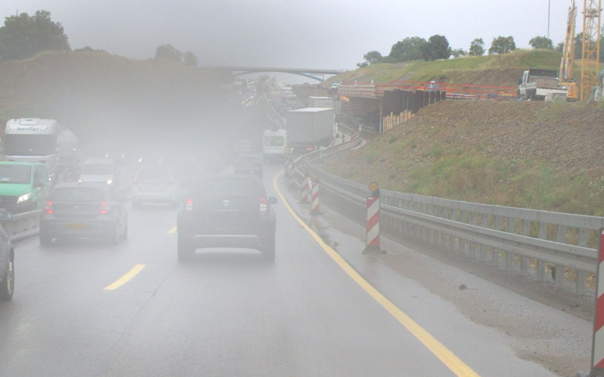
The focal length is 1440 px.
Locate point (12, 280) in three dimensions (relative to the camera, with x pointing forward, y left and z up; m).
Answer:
(17.21, 3.47, -1.10)

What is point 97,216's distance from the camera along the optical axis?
30.8 m

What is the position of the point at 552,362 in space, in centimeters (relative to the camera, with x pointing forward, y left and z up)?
(1057, -183, -126)

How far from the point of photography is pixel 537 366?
10.6 meters

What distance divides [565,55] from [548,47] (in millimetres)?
138

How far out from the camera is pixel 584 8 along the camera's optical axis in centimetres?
1045

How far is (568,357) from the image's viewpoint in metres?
12.8

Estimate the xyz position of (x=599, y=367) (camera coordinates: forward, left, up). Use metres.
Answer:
(10.52, -2.16, -1.30)

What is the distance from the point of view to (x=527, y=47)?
1060 centimetres

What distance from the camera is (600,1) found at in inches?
411

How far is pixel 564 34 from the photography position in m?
10.6

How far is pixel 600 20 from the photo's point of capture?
34.6ft

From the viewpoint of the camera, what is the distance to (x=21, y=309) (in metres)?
16.8
